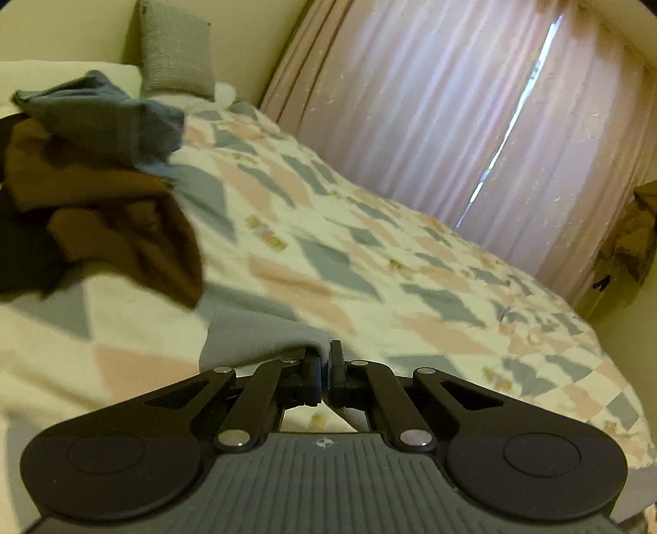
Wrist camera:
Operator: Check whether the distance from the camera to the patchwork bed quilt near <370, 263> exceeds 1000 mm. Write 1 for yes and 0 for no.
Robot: 0
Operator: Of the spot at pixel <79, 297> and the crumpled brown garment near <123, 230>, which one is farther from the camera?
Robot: the crumpled brown garment near <123, 230>
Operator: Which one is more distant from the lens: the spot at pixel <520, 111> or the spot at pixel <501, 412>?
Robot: the spot at pixel <520, 111>
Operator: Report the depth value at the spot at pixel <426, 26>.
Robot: approx. 1333 mm
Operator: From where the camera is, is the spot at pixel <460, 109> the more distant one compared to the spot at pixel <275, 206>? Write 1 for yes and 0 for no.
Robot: 1
